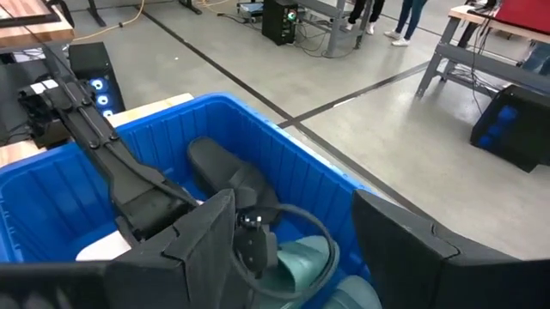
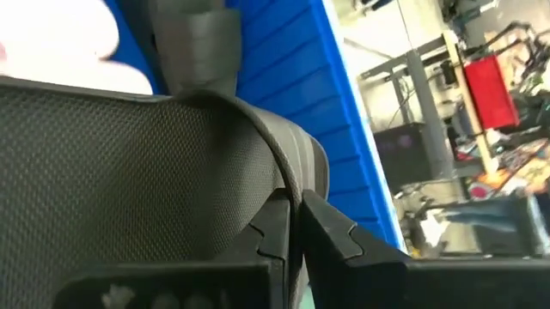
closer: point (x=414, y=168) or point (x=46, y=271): Point (x=46, y=271).
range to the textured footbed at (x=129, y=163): 0.11 m.
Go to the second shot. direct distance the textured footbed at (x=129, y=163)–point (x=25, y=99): 0.04 m.
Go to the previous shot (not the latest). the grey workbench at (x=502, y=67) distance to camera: 2.24 m.
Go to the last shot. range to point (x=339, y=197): 0.30 m.
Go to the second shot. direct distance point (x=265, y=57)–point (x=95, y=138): 0.26 m.
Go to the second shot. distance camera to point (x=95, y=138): 0.11 m.
